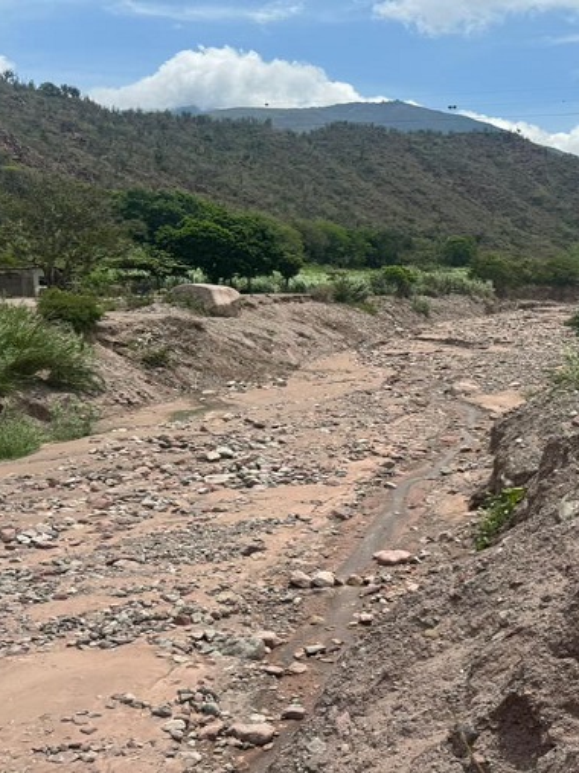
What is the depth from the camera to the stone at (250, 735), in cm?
541.8
